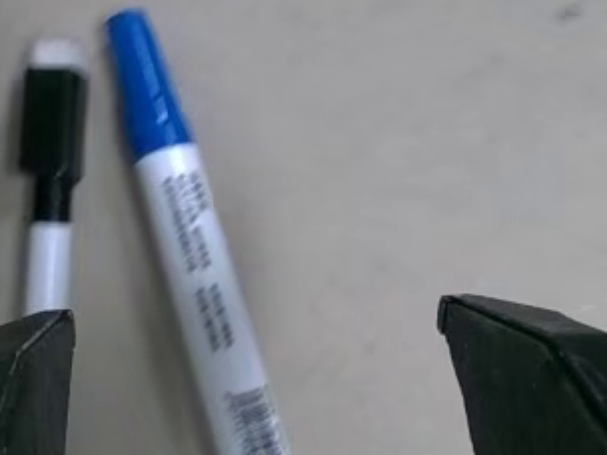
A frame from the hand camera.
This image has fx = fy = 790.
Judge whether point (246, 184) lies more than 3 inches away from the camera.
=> yes
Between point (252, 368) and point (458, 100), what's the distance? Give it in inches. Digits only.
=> 2.8
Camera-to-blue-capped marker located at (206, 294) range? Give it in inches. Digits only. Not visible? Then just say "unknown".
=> 6.4
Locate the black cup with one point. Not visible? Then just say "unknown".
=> unknown
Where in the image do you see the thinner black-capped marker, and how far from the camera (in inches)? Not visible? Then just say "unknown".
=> (50, 172), 6.4 inches
